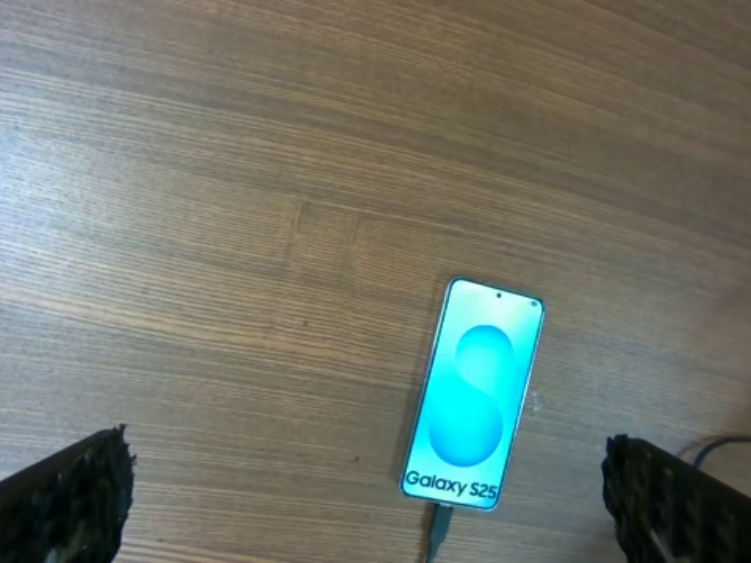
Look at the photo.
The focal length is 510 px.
Operator: Robot, how far forward along the gripper's pointing direction is the phone located at column 473, row 393 from your fingertips?
Options: 0.356 meters | 0.109 meters | 0.197 meters
Robot: 0.197 meters
Operator: Looking at the image, does the phone located at column 473, row 393 sit to the right of the end effector?
Options: Yes | No
Robot: Yes
